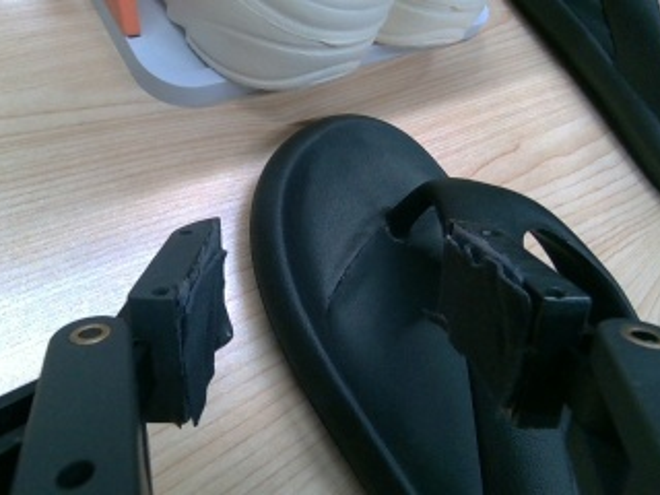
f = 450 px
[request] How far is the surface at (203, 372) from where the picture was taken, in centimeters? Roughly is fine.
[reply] 8cm
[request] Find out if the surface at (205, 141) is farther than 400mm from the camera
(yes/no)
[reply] no
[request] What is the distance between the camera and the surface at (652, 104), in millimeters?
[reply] 323mm
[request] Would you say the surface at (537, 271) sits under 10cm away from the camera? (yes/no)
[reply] yes
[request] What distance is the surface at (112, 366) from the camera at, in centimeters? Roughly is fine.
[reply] 6cm
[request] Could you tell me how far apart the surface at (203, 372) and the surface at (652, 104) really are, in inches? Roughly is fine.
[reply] 14in
